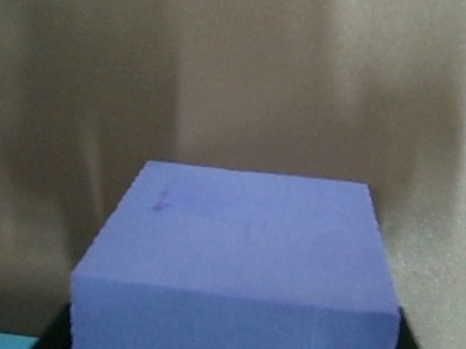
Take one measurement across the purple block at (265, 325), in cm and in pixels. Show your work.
Real size ~ 5.8 cm
Edge pixels: (73, 325), (397, 325)
Size in pixels = 397 - 73 = 324 px
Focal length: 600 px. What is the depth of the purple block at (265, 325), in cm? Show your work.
Distance from the camera = focal length * real size / size in pixels = 600 * 5.8 / 324 = 10.7 cm
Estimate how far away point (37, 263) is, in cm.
17.1
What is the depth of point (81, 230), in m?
0.167
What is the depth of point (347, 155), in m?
0.157
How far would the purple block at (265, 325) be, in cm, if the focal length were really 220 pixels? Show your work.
Distance from the camera = focal length * real size / size in pixels = 220 * 5.8 / 324 = 3.9 cm
